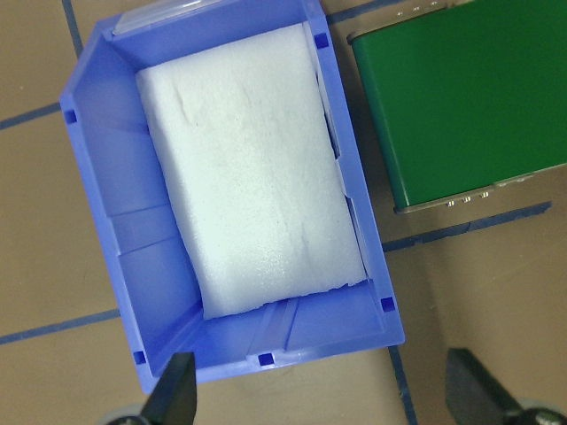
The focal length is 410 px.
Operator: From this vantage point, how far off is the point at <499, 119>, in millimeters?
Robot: 333 millimeters.
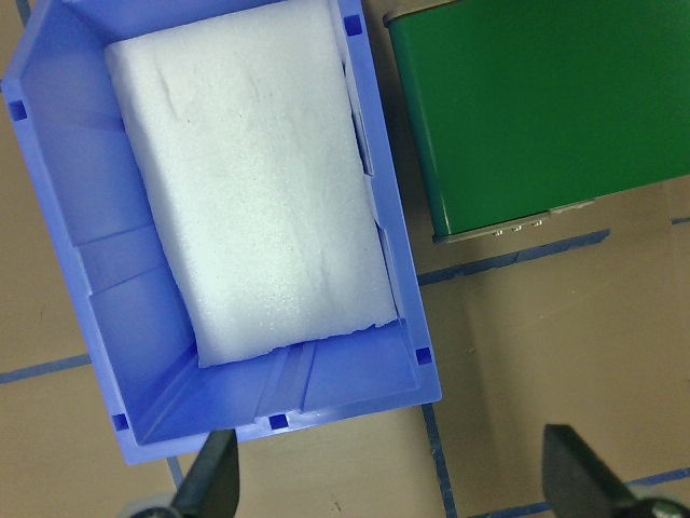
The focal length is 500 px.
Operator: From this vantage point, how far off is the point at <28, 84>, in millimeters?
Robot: 283 millimeters.
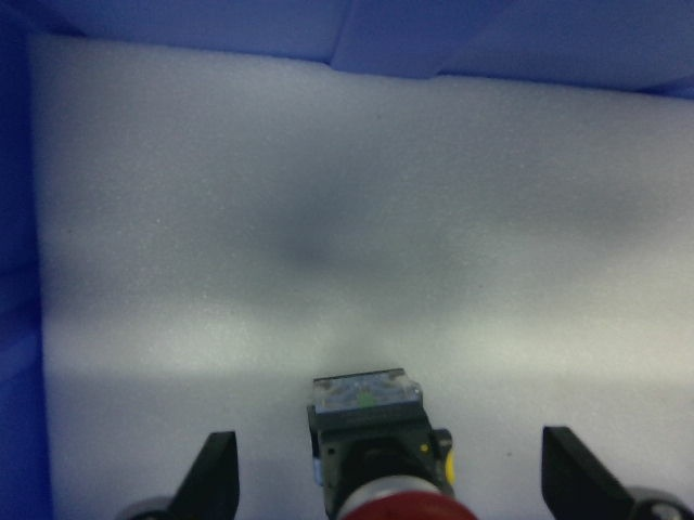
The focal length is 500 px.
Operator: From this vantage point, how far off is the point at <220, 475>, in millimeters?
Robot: 128 millimeters.
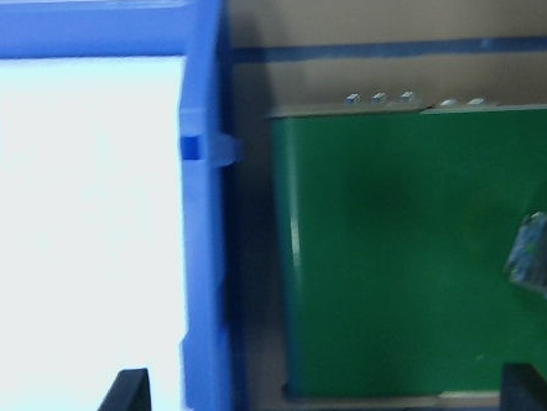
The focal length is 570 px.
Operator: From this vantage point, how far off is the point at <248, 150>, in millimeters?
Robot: 371 millimeters.
